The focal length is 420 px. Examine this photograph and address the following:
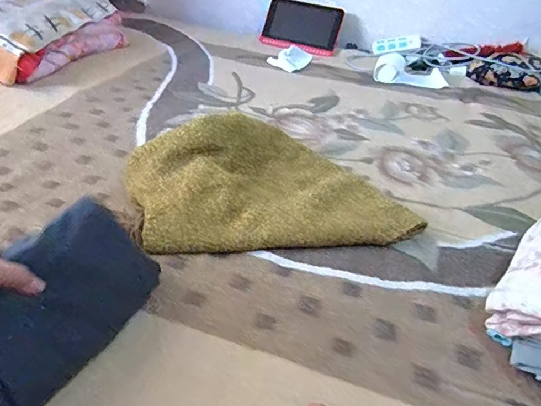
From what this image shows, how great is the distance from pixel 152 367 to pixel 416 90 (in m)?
1.263

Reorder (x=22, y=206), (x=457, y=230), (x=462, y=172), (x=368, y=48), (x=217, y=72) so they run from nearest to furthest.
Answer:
1. (x=22, y=206)
2. (x=457, y=230)
3. (x=462, y=172)
4. (x=217, y=72)
5. (x=368, y=48)

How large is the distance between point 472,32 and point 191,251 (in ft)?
4.787

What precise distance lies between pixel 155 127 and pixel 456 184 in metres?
0.701

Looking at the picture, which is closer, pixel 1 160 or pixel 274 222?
pixel 274 222

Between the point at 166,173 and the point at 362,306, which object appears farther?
the point at 166,173

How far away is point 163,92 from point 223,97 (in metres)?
0.172

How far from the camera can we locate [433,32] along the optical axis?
1622 mm

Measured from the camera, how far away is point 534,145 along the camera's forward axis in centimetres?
113.3

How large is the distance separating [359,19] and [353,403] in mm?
1560

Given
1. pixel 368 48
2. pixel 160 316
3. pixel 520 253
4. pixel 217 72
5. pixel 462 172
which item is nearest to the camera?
pixel 160 316

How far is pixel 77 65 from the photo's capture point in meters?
1.237

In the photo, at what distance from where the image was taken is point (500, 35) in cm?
156.6

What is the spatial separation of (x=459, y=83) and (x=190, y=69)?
37.13 inches

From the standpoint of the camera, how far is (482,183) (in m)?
0.942

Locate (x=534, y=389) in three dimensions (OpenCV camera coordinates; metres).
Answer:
(0.325, 0.230, 0.530)

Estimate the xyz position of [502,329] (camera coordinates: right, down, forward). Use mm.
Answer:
(306, 167, 566)

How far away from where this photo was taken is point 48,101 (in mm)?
1054

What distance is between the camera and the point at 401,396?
50.0cm

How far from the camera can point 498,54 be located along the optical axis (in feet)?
5.103

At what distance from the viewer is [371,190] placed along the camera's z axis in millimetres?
836

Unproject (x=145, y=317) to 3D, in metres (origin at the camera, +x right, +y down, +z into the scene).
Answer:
(-0.166, 0.152, 0.561)

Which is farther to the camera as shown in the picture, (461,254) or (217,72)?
(217,72)
